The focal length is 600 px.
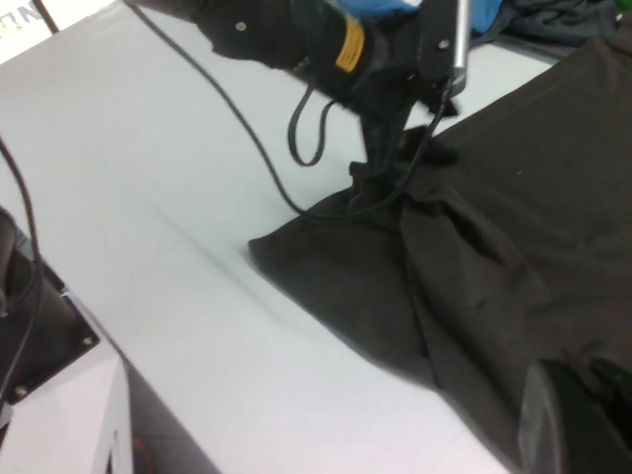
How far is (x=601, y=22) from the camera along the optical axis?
0.71m

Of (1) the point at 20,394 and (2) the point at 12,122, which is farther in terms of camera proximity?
(2) the point at 12,122

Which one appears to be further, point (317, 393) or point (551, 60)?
point (551, 60)

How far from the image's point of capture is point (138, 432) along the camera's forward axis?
56.9cm

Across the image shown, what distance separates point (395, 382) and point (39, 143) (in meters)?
0.61

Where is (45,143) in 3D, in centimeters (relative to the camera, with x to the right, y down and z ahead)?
(-36.4, -12.6, 83.7)

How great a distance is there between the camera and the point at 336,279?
563mm

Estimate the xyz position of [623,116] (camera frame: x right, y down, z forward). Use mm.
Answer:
(324, -128, 617)

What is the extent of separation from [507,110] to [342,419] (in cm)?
39.7

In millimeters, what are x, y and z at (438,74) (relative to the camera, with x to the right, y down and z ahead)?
(91, -121, 443)

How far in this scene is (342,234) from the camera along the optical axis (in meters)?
0.60

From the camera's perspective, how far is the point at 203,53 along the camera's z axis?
0.91m

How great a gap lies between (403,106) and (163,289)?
0.997ft

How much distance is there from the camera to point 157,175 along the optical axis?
73.5cm

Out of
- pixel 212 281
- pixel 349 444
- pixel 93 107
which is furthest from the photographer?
pixel 93 107

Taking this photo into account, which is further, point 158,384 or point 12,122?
point 12,122

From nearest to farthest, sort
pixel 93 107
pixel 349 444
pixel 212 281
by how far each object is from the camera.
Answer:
pixel 349 444 < pixel 212 281 < pixel 93 107

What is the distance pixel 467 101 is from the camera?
2.282 feet

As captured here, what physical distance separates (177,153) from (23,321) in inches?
11.92

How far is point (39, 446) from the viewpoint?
20.88 inches

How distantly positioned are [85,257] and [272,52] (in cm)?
36.7

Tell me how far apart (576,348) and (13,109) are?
839 millimetres

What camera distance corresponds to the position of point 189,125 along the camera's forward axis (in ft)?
2.60
